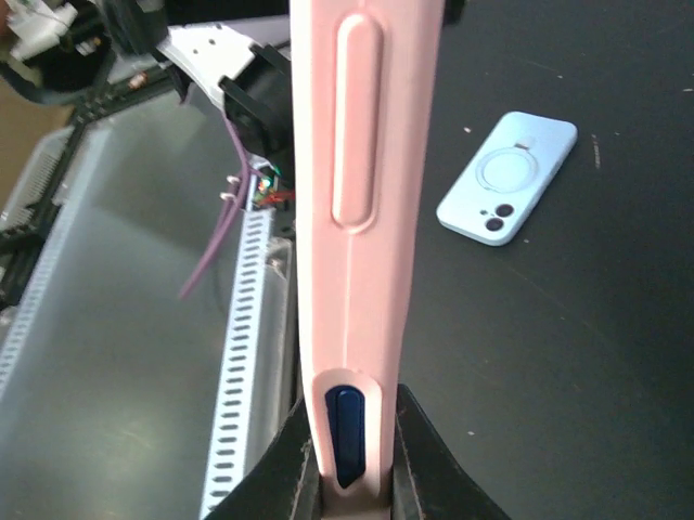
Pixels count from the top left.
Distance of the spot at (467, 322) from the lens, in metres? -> 0.362 metres
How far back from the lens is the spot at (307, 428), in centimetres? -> 7.4 centimetres
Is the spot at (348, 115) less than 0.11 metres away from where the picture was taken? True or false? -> True
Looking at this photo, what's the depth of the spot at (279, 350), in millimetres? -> 415 millimetres
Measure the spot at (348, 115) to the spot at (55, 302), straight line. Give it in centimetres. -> 67.9 centimetres
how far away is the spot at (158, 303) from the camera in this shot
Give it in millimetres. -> 510 millimetres
